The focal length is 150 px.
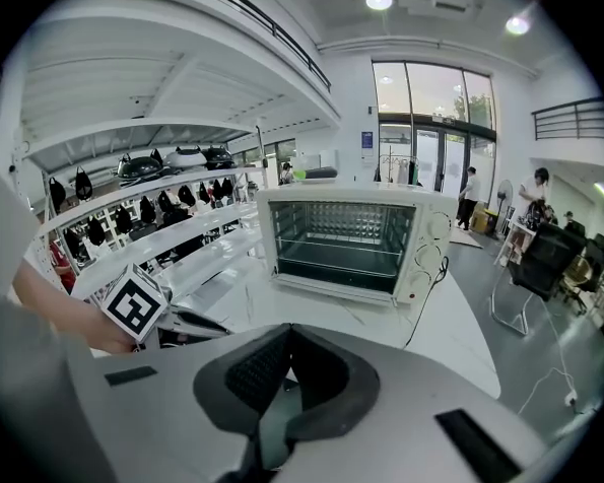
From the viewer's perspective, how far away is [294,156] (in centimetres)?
419.9

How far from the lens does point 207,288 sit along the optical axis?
1.61 m

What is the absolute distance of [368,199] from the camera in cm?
26.6

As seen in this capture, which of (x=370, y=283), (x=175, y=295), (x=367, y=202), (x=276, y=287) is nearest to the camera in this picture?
(x=367, y=202)

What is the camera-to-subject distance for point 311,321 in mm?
322

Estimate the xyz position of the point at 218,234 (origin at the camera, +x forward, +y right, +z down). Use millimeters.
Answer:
(2047, -1207, -104)

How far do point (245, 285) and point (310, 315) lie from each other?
0.23 metres

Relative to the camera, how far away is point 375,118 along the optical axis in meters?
3.07

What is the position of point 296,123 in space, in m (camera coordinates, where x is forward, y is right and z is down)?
(3.661, -0.108, -3.272)

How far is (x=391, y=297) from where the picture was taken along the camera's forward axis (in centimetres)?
32.4

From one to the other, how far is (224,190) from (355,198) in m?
1.92

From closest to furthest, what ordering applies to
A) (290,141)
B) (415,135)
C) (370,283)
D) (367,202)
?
(367,202)
(370,283)
(415,135)
(290,141)

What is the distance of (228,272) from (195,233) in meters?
1.07

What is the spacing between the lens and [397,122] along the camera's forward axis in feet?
9.92

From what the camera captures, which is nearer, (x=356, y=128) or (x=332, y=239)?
(x=332, y=239)

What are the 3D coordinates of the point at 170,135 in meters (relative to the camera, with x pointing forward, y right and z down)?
(0.882, -1.087, -0.911)

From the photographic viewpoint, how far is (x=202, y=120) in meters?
0.87

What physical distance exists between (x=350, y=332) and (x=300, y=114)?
13.757 ft

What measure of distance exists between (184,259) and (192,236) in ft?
2.07

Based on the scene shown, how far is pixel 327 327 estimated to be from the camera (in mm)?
303

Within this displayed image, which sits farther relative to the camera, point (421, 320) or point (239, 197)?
point (239, 197)

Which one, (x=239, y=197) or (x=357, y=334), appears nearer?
(x=357, y=334)

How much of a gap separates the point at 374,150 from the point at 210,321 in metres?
4.49
